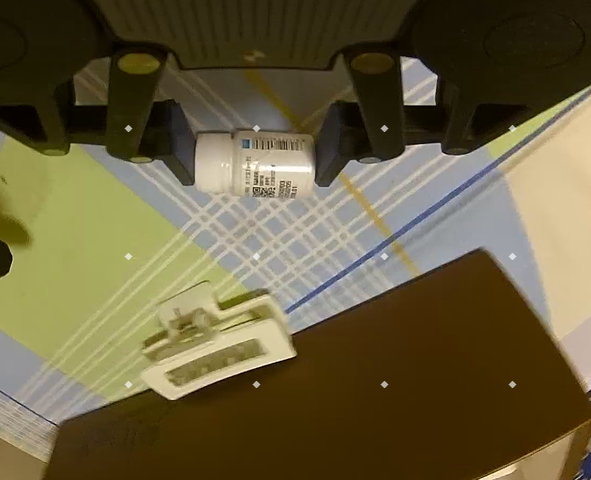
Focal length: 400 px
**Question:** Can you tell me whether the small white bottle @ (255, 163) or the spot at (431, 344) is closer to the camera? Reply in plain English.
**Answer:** The closer one is the small white bottle @ (255, 163).

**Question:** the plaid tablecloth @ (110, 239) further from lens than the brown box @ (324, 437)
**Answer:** Yes.

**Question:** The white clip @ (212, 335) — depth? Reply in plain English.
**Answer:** Depth: 18.1 centimetres.

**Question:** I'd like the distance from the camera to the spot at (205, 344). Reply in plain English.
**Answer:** About 18.1 centimetres from the camera.

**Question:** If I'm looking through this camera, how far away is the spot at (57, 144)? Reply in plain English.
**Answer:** That's 8.2 centimetres.

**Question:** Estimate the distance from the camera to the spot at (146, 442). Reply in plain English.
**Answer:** Its depth is about 18.9 centimetres.

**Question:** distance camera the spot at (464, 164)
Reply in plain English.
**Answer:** The camera is 17.0 centimetres from the spot at (464, 164).

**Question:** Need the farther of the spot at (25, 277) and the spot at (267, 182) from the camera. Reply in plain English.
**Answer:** The spot at (25, 277) is farther.

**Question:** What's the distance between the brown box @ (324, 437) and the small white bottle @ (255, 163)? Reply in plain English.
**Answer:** roughly 11.1 centimetres

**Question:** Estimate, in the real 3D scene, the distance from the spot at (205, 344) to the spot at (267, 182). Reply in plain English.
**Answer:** Approximately 8.8 centimetres.

